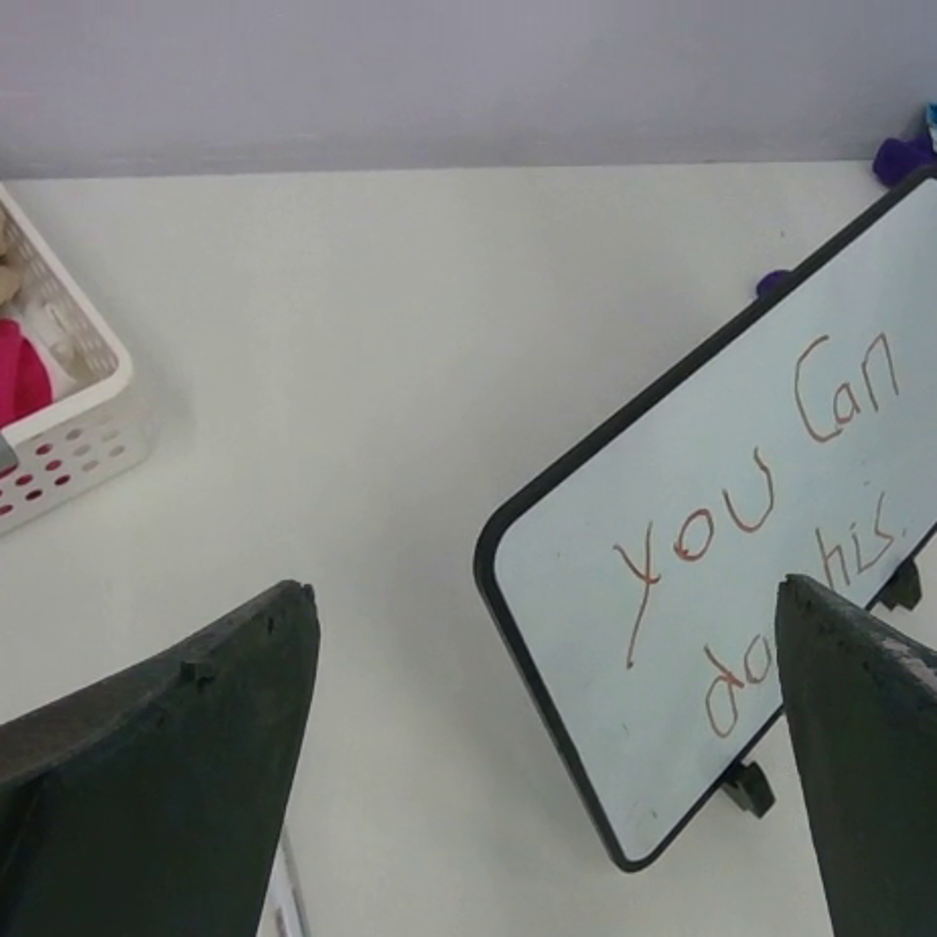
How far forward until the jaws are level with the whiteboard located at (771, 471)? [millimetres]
roughly 162 millimetres
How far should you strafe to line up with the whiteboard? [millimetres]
95 millimetres to the right
